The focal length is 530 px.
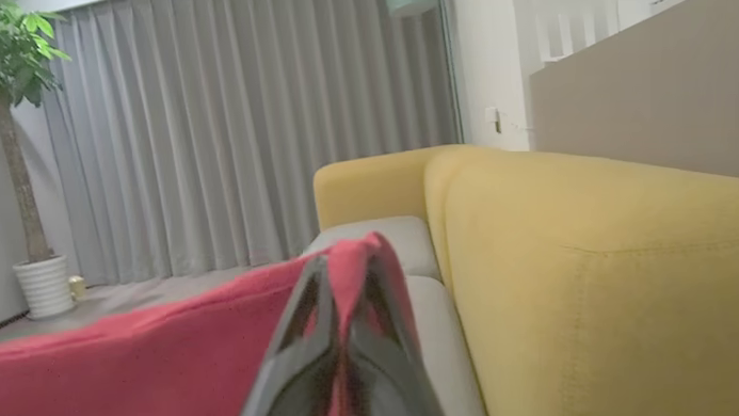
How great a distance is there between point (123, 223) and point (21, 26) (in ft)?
4.96

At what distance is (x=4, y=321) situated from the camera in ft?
10.19

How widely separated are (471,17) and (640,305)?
234.7 cm

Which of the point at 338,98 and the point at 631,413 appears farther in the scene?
the point at 338,98

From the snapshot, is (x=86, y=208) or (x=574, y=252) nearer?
(x=574, y=252)

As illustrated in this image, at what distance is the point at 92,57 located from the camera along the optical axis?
379.4 cm

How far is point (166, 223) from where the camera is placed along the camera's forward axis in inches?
154.49

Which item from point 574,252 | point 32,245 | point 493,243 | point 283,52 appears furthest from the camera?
point 283,52

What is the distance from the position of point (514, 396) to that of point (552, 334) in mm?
147

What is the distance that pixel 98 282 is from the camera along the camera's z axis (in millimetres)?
3997

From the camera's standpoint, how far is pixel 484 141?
106.26 inches

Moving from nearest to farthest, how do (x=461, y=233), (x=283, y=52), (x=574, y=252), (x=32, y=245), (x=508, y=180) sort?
(x=574, y=252) → (x=508, y=180) → (x=461, y=233) → (x=32, y=245) → (x=283, y=52)

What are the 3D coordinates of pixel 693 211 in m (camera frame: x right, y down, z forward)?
(0.273, 0.003, 0.455)

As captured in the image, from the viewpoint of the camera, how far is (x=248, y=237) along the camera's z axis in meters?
3.91

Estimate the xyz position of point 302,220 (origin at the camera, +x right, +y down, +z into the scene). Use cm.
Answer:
(-50.3, 9.2, 388.7)

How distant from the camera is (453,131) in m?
3.77

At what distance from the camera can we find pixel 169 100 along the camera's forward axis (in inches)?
150.12

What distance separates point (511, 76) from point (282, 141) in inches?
87.99

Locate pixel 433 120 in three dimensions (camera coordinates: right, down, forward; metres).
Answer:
(0.447, -0.619, 3.766)

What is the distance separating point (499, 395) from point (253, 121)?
11.136 ft

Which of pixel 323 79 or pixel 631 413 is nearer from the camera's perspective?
pixel 631 413

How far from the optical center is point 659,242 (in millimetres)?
437

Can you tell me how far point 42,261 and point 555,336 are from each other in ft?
11.58
